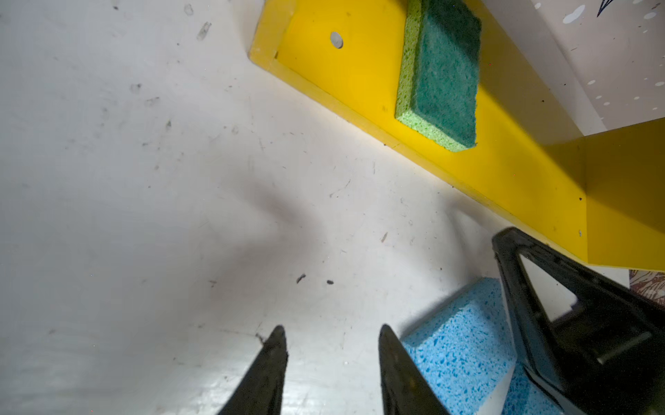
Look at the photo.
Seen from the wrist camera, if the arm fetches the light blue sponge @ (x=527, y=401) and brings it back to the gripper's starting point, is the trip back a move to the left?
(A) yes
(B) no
(A) yes
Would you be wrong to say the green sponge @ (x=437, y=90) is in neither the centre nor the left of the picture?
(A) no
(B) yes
(A) no
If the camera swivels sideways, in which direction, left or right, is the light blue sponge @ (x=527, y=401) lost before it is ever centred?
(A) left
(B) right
(A) left
